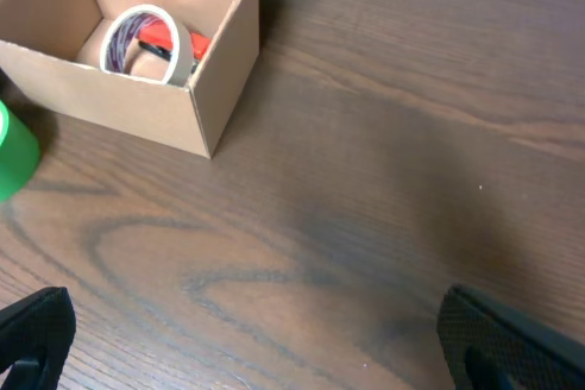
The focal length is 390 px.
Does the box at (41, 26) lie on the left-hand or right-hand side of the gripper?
Left
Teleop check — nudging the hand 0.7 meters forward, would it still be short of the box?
No
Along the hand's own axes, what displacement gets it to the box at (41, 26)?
Left 0.199 meters; up 0.048 meters; forward 0.306 meters
